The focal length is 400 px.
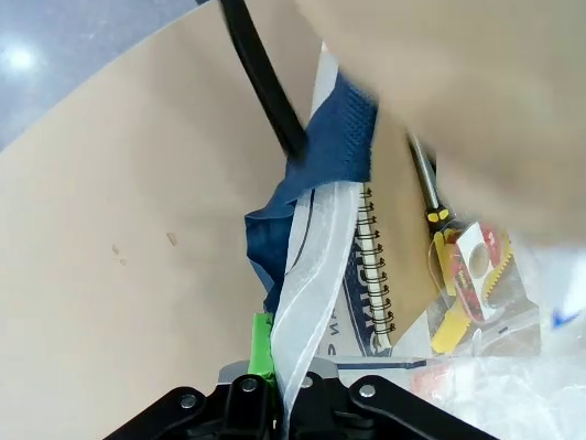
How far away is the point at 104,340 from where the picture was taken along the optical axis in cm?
35.5

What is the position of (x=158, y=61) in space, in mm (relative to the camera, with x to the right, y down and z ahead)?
(-131, -156, 356)

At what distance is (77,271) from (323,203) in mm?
332

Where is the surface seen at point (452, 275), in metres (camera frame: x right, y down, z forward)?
(0.127, 0.043, 0.300)

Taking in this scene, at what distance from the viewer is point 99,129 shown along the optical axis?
35.8cm

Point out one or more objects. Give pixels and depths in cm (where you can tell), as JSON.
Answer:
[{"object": "spiral notebook", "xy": [403, 265], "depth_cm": 25.9}, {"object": "navy handle", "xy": [328, 149], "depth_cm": 11.9}, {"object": "black pen", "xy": [425, 174]}]

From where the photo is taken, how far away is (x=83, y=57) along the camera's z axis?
1.31 meters

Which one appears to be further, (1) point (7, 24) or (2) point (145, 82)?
(1) point (7, 24)

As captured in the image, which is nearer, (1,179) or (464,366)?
(464,366)

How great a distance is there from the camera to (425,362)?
314mm

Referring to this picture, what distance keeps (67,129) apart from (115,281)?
16.4 centimetres

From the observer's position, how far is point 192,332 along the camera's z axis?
1.154ft

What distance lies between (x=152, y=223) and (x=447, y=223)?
0.26m

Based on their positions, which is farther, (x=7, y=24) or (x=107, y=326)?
(x=7, y=24)

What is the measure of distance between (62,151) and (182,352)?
23.6 cm

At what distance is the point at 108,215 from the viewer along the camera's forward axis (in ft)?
1.17

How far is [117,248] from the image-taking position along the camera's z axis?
0.36m

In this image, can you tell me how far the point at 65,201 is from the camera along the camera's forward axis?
0.36m
